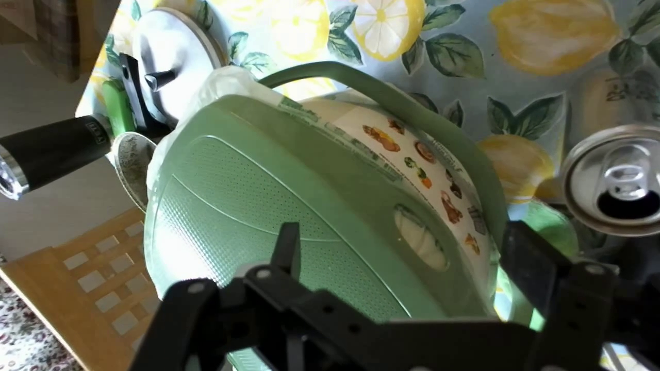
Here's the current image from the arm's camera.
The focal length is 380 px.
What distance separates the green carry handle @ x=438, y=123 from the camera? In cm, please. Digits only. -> 27.7
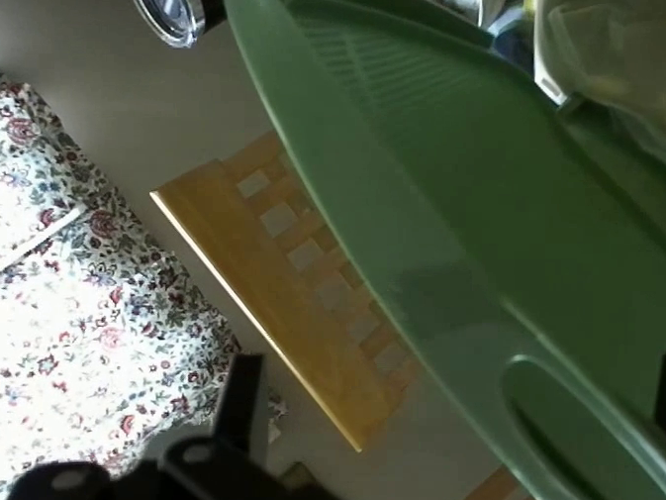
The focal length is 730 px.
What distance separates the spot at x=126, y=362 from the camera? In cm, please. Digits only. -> 141.9
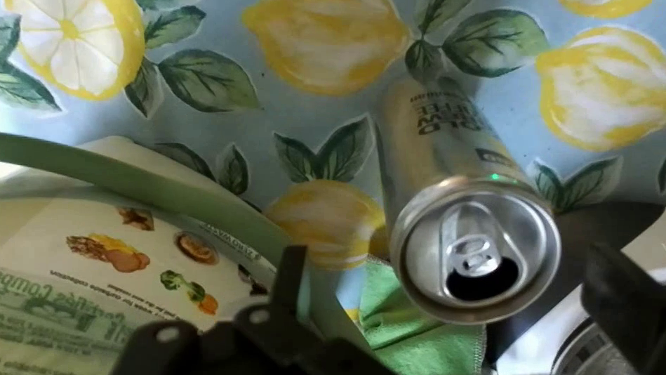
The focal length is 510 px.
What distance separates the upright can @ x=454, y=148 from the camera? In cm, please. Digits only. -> 17.6
